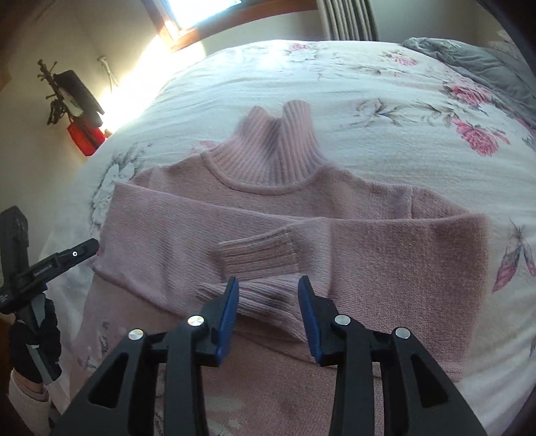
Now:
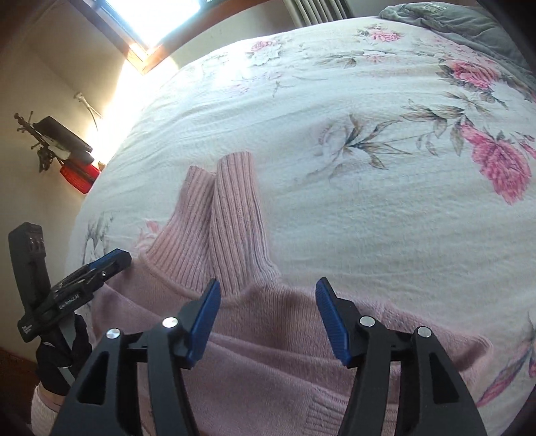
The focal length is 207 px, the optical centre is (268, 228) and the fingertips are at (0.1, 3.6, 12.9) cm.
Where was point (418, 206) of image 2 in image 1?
[422, 144]
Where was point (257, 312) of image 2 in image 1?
[321, 189]
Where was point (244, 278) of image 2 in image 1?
[308, 169]
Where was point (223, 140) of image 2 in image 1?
[278, 99]
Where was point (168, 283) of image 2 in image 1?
[225, 180]
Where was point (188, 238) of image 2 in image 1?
[249, 151]
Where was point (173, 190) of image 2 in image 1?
[229, 123]
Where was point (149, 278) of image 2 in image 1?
[203, 174]
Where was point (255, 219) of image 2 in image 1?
[313, 141]
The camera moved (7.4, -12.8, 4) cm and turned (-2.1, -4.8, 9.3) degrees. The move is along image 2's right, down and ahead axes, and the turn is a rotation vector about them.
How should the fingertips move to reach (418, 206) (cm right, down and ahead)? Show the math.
In image 1: (422, 144)
Lens distortion: too large to triangulate
Estimated depth ≈ 13.6 cm
Right of the camera ≈ 12.3 cm
Down from the camera ≈ -1.8 cm
Offset = (right, down, depth) − fingertips = (12.3, -1.8, 13.6) − (0.1, 3.6, 12.9) = (12.2, -5.4, 0.7) cm
Is that point where the fingertips would close? no
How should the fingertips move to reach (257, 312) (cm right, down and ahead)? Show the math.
In image 1: (321, 189)
Lens distortion: small
Without the rotation = (321, 189) rotated by (2.1, 4.8, -9.3) degrees = (332, 170)
Disparity in y = 170 − 312 = -142 px
Pixels from centre = 170 − 228 = -58 px
Depth = (focal length × move down − pixels from centre × move ahead) / disparity = (207 × (-12.8) − (-58) × 4) / (-142) = (-2649.6 − (-232)) / (-142) = -2417.6 / (-142) = 17.0 cm
Right of the camera ≈ -1.0 cm
Down from the camera ≈ 7.3 cm
Offset = (right, down, depth) − fingertips = (-1.0, 7.3, 17.0) − (0.1, 3.6, 12.9) = (-1.1, 3.7, 4.1) cm
Is that point where the fingertips would close? no
